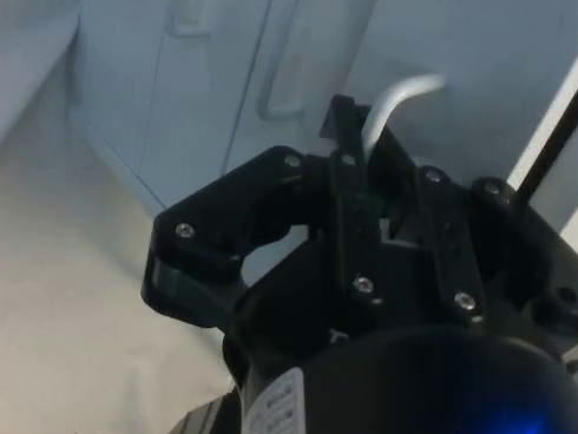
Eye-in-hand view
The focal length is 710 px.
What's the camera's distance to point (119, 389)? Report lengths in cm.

Around 81.9 centimetres.

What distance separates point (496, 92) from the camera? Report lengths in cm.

Depth: 23.5 centimetres.

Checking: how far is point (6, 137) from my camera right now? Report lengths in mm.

490 millimetres, roughly.

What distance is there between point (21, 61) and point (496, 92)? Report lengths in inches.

It comes to 13.1 inches.

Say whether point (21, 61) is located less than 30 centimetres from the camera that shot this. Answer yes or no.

no

